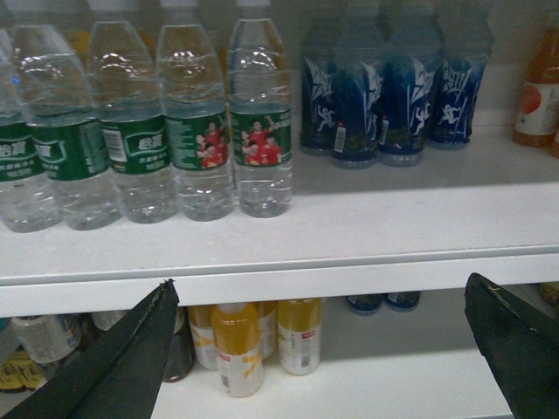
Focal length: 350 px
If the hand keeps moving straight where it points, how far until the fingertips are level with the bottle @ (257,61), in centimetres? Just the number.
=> 27.1
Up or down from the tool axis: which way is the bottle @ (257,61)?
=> up
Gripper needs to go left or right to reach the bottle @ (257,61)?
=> left
